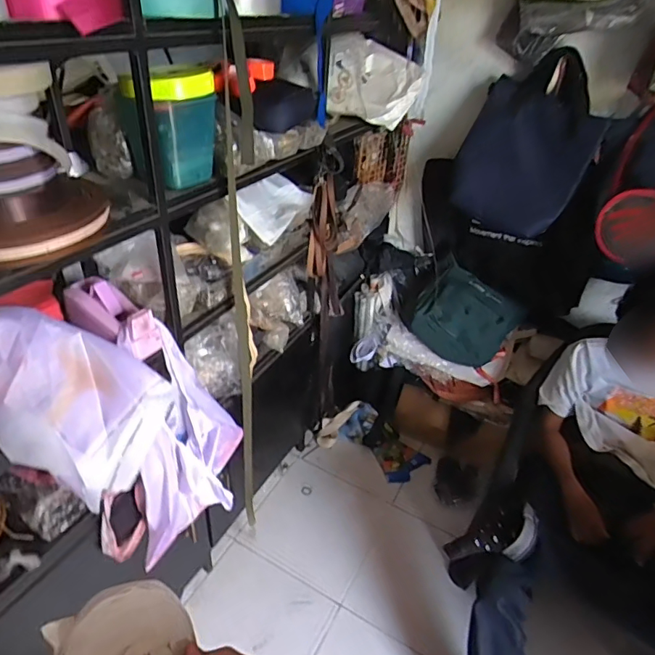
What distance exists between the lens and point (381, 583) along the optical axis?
149.1 cm

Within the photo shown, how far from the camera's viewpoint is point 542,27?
47.85 inches

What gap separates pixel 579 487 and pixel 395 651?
680 mm

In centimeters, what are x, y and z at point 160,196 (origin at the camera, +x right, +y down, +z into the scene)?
(-27.7, -21.8, 80.0)

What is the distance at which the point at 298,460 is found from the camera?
1826 mm

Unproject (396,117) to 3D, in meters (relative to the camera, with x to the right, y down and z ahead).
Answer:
(0.189, -0.576, 1.324)

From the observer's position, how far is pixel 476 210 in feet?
5.141

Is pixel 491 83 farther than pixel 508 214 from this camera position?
No

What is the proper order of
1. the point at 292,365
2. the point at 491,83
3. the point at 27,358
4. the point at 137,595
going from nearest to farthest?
the point at 137,595 < the point at 27,358 < the point at 491,83 < the point at 292,365

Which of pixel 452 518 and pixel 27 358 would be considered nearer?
pixel 27 358

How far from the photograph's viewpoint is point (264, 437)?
1817 mm

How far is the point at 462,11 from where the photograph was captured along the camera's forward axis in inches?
51.38

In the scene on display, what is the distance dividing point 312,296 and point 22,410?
88.4 centimetres

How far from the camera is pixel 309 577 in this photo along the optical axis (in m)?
1.496

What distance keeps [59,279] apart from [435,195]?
1.147 metres

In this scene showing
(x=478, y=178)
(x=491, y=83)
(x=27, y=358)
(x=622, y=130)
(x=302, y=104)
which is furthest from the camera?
(x=478, y=178)

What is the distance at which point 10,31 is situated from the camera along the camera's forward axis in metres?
0.531

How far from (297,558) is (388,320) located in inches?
32.58

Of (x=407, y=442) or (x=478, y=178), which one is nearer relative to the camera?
(x=478, y=178)

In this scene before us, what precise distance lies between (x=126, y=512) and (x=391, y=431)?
3.641 feet

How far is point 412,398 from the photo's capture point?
1.825m

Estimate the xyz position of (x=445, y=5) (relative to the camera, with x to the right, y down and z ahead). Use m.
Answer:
(0.326, -0.894, 1.336)

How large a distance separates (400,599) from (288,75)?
149.0cm
